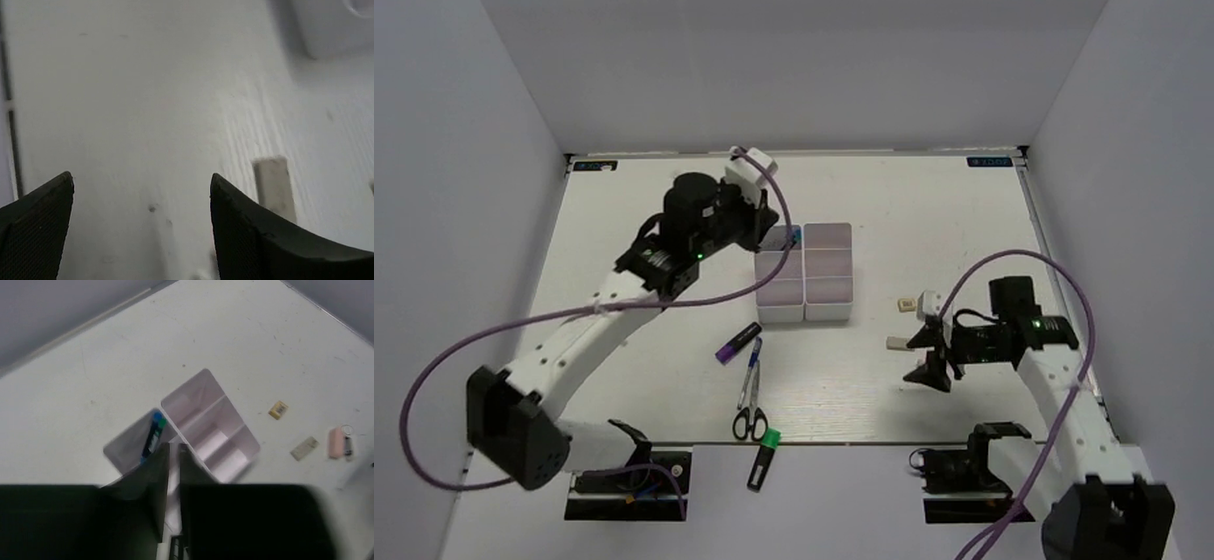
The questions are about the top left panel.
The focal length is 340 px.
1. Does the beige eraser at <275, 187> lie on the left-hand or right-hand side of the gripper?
right
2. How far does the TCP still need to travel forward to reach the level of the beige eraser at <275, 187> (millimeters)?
53mm
